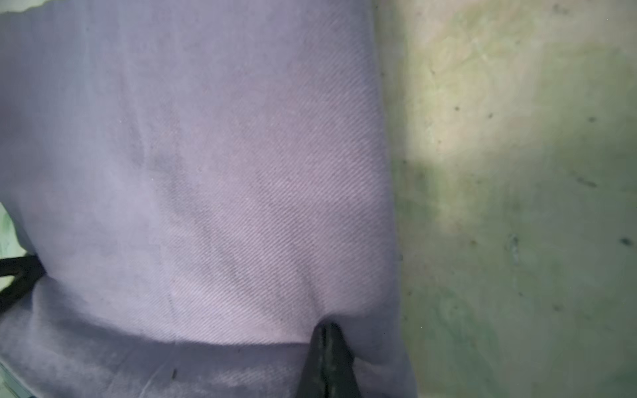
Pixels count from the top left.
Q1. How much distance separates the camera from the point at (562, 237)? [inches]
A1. 2.8 inches

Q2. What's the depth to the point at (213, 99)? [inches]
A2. 3.5 inches

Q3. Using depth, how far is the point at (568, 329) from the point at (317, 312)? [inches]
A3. 3.3 inches

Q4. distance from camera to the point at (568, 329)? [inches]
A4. 2.8 inches

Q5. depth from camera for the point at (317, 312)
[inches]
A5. 3.7 inches

